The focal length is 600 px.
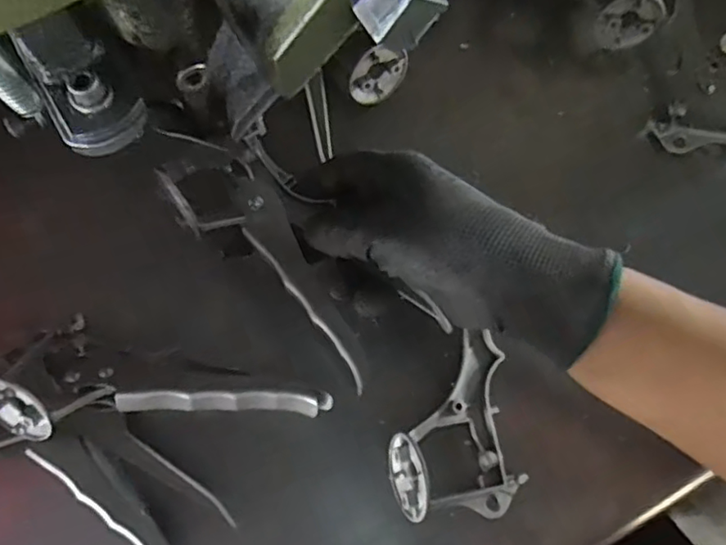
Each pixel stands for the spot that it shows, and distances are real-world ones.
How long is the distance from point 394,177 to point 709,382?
164mm

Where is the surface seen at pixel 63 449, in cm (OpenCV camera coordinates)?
(-15.8, 9.4, 31.6)

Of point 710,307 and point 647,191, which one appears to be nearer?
point 710,307

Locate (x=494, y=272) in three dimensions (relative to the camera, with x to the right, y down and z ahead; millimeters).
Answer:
(56, 0, 257)

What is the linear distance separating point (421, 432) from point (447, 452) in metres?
0.032

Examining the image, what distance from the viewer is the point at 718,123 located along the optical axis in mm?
415

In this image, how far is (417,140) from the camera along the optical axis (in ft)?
1.343

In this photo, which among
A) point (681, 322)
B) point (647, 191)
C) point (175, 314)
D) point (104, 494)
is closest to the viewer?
point (681, 322)

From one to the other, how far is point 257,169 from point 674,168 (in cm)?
28.0

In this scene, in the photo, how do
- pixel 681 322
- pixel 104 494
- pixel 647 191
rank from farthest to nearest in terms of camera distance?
pixel 647 191 > pixel 104 494 > pixel 681 322

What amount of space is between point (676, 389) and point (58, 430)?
302 millimetres

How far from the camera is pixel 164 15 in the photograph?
0.181 m

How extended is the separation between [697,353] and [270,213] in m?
0.210

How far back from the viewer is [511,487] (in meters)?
0.328

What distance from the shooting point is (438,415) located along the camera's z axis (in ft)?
1.074

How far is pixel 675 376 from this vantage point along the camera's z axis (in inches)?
9.84

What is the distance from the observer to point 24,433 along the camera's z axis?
0.310 m

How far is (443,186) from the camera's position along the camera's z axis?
0.899ft

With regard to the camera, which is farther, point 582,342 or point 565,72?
point 565,72

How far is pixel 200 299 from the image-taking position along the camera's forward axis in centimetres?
36.3

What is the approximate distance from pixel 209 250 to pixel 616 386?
24.3 cm

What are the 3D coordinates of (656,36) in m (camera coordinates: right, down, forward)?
(0.208, -0.167, 0.425)
